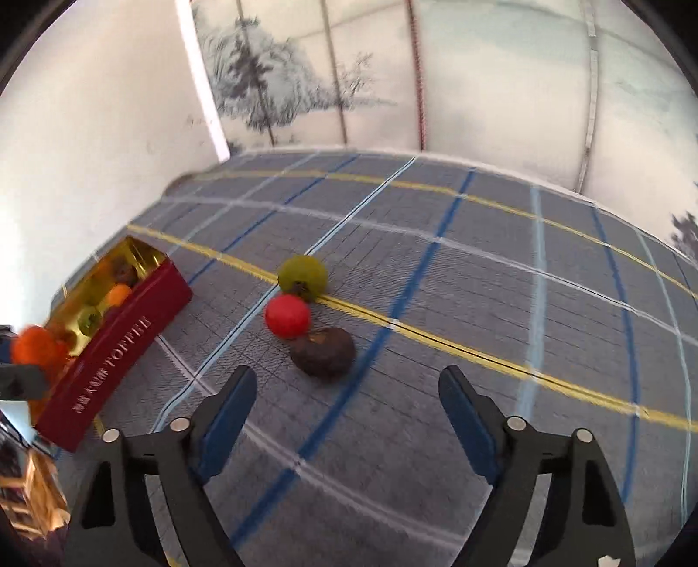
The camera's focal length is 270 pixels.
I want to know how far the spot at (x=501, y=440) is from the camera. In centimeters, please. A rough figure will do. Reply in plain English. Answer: I'd say 6cm.
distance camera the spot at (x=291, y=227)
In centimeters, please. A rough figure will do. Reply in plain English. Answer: 29cm.
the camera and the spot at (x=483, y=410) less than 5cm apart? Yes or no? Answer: no
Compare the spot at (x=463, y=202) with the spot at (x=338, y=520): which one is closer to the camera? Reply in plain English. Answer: The closer one is the spot at (x=338, y=520).
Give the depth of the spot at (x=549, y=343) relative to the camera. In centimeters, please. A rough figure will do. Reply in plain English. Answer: Depth: 15cm.
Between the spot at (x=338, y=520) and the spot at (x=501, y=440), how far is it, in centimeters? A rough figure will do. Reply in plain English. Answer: Close to 9cm.
